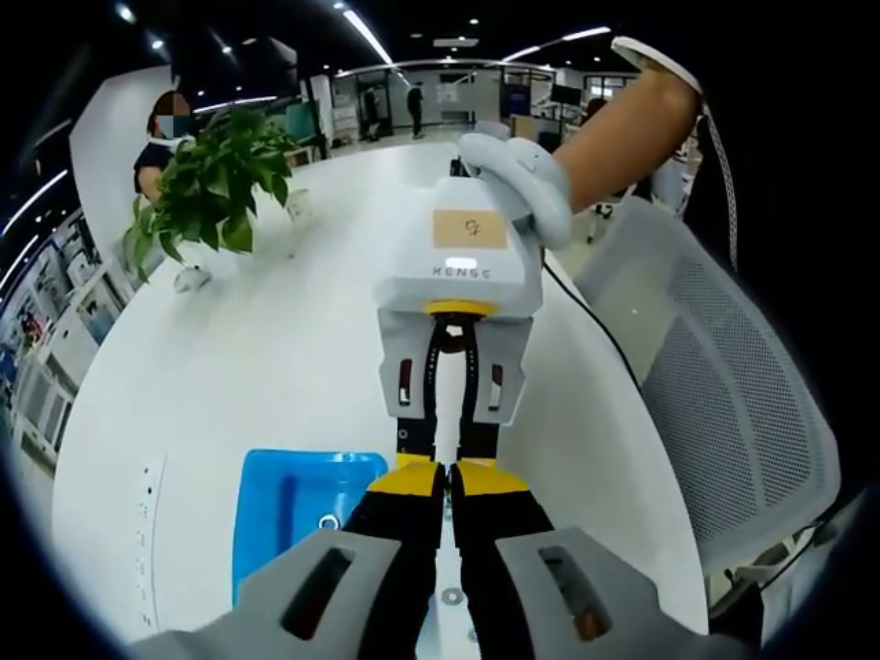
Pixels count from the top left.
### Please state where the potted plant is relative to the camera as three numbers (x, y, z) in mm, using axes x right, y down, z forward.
-366, -330, 336

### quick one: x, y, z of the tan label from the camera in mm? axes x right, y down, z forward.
4, -36, 96

